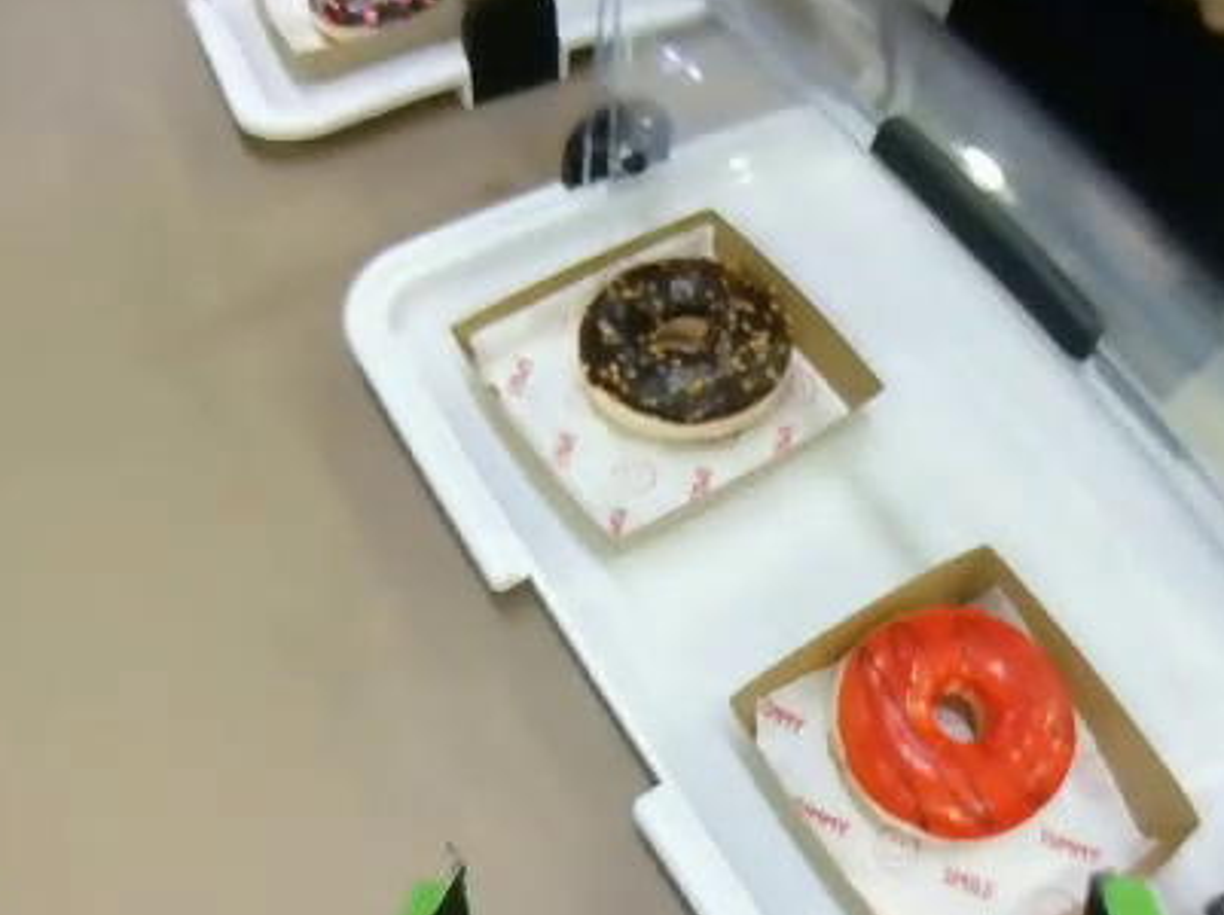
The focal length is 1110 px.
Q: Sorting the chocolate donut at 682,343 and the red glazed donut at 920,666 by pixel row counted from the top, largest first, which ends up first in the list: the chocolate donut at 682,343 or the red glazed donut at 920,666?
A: the red glazed donut
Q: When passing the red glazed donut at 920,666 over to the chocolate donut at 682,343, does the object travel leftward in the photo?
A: yes
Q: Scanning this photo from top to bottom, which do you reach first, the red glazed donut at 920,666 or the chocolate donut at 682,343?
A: the chocolate donut
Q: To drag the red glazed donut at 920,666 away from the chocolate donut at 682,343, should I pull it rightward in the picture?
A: yes
